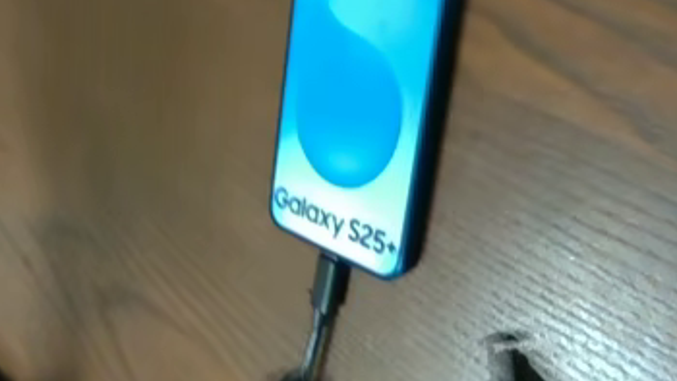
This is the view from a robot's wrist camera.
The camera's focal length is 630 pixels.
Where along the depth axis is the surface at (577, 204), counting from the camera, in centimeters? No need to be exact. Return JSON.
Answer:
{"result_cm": 18}
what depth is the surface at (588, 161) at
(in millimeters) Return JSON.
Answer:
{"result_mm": 179}
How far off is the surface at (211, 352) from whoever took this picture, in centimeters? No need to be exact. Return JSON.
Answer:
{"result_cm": 33}
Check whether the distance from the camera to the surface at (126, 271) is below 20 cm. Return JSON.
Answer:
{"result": false}
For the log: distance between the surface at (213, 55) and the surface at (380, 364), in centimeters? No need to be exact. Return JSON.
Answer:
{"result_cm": 16}
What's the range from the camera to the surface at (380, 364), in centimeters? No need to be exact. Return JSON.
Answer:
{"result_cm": 25}
